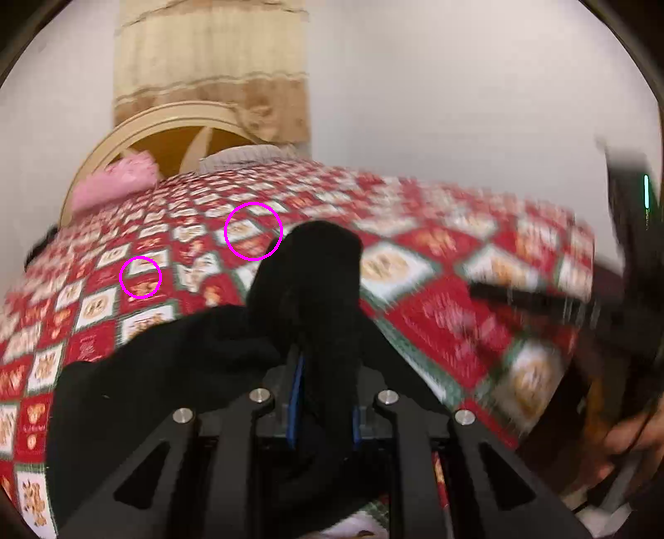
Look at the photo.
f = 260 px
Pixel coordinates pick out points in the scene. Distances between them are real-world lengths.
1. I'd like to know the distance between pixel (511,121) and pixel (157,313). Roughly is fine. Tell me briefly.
About 1534 mm apart.
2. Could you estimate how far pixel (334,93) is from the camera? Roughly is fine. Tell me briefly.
Close to 1698 mm.
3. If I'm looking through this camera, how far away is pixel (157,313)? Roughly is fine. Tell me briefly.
Roughly 262 mm from the viewpoint.
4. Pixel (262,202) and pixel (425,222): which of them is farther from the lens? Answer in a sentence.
Pixel (262,202) is further.
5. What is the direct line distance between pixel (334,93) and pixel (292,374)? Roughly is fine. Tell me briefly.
roughly 2291 mm
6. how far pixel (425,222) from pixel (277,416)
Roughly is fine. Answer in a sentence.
It's about 355 mm.
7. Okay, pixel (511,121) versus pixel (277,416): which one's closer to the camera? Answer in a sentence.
Pixel (277,416) is closer.
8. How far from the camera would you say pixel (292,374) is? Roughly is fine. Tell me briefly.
Depth: 87 mm.
